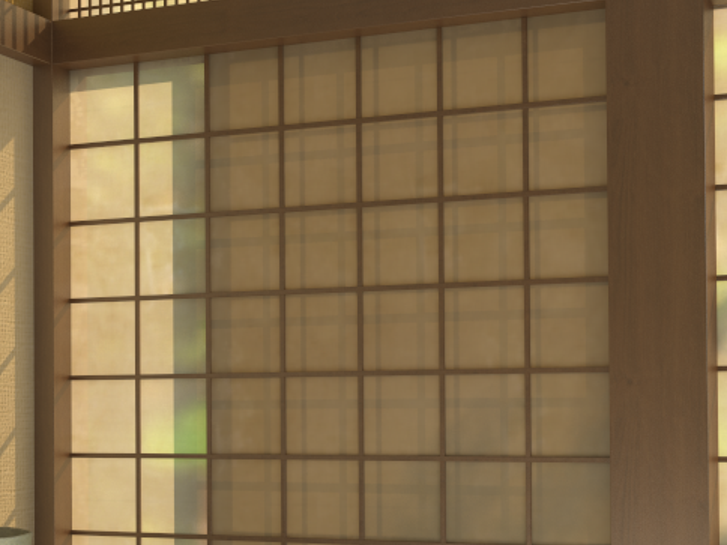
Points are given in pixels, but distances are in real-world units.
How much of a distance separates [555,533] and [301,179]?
1.30 metres

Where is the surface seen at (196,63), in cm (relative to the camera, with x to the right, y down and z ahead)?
(-52, -65, 424)

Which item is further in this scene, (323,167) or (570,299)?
(323,167)

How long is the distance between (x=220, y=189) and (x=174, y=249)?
0.24 m

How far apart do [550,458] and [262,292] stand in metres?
1.03

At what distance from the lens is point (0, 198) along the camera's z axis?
4166mm

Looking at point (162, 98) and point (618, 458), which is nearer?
point (618, 458)

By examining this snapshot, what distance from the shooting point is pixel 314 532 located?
3948mm

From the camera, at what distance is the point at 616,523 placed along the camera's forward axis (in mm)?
3512

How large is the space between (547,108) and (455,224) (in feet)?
1.36

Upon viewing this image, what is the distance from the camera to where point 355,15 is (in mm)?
3943

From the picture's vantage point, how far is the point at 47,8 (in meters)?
4.36

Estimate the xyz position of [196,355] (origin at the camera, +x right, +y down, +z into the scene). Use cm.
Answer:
(-52, 26, 415)

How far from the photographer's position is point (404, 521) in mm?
3840

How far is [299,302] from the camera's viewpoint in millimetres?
4029

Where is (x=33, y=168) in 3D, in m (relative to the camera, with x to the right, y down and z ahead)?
(-1.06, -0.33, 4.33)

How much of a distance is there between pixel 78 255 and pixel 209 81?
2.33 ft

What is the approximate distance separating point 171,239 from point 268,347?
0.48 meters

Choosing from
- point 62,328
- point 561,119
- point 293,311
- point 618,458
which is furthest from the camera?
point 62,328

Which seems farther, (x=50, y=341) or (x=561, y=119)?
(x=50, y=341)

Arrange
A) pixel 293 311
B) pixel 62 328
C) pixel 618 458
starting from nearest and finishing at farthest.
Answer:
pixel 618 458 → pixel 293 311 → pixel 62 328

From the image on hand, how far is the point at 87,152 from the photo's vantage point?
437cm

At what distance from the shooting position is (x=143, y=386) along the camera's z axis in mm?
4216
